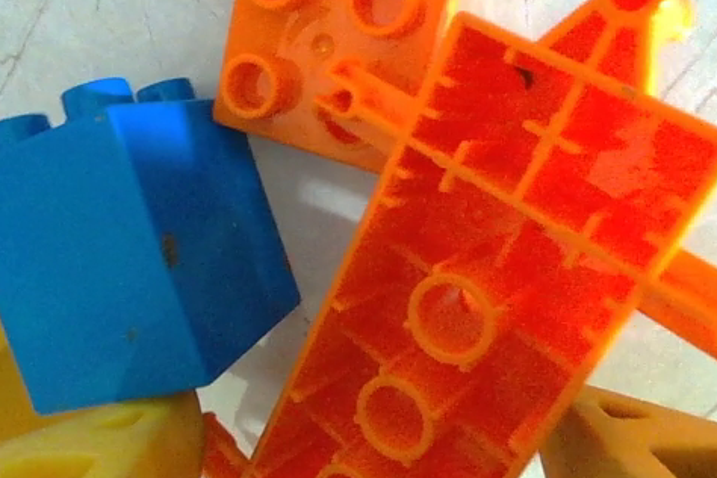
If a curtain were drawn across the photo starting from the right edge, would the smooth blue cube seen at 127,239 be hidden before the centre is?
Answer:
no
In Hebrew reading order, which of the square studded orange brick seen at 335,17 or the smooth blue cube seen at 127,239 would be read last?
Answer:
the smooth blue cube
